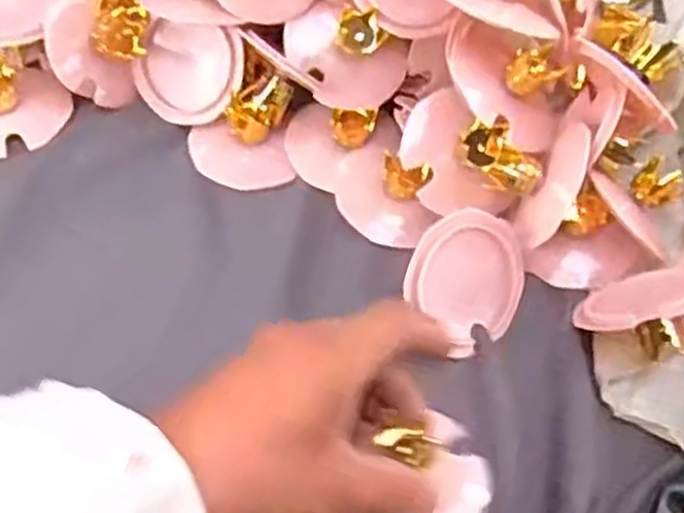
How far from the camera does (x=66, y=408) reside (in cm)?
27.0

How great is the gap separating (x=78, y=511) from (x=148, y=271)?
7.55 inches

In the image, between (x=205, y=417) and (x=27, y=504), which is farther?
(x=205, y=417)

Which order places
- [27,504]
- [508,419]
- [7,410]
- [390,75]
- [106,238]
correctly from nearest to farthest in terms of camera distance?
[27,504] → [7,410] → [508,419] → [106,238] → [390,75]

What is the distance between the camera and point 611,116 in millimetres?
400

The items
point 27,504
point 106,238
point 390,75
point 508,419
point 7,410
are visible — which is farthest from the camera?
point 390,75

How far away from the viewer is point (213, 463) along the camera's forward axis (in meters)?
0.265

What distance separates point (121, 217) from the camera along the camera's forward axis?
0.443m

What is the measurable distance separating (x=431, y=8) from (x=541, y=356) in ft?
0.711

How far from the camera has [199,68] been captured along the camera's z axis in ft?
1.595

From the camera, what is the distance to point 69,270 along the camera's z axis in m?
0.419

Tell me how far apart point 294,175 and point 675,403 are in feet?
0.825

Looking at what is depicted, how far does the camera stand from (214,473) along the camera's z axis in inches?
10.38

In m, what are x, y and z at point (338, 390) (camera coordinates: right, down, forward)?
(-0.001, 0.050, 0.290)

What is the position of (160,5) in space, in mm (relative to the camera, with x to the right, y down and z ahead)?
(-108, -149, 470)

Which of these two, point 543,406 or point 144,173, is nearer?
point 543,406

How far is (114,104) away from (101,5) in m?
0.059

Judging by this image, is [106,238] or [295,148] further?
[295,148]

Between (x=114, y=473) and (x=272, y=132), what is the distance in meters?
0.279

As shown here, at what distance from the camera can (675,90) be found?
1.508 feet

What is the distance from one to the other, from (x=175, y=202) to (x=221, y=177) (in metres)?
0.033

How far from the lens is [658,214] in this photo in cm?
48.3

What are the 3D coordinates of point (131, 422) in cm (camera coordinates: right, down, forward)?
(-7.1, 5.6, 26.7)
